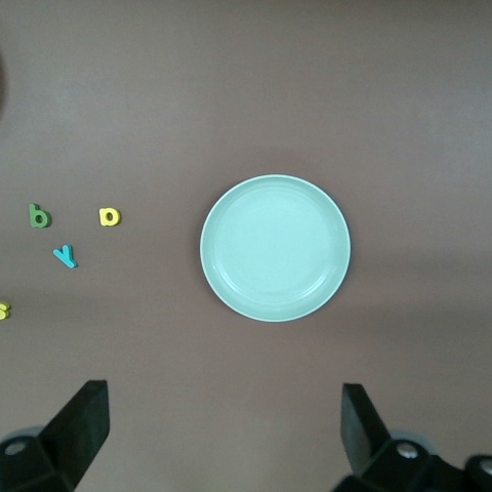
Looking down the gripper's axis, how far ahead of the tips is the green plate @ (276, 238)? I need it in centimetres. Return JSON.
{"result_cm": 38.4}
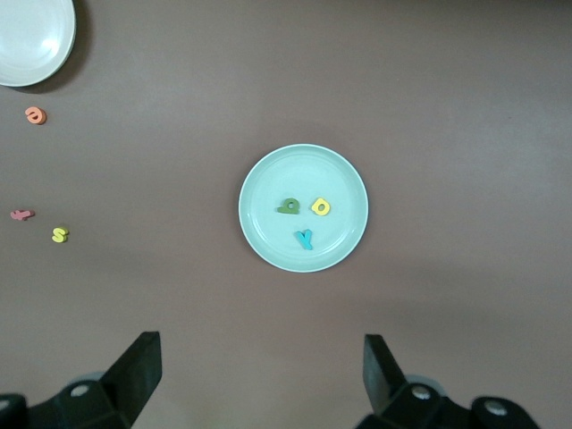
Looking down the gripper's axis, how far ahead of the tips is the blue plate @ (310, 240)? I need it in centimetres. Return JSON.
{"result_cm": 39.2}
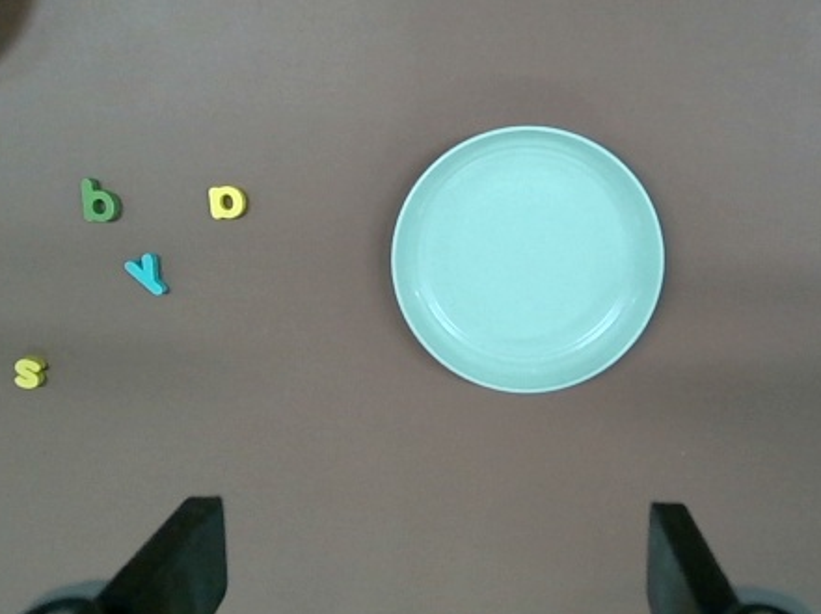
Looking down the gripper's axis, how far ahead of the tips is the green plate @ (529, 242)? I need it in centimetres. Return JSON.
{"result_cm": 38.4}
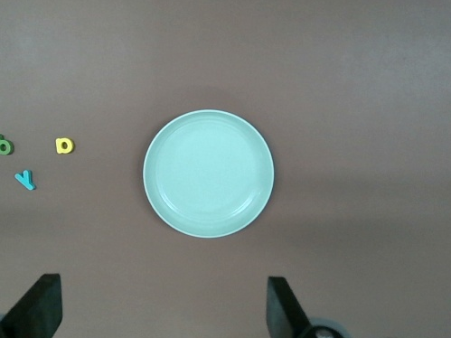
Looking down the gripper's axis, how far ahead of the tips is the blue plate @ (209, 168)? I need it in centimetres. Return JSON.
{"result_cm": 38.8}
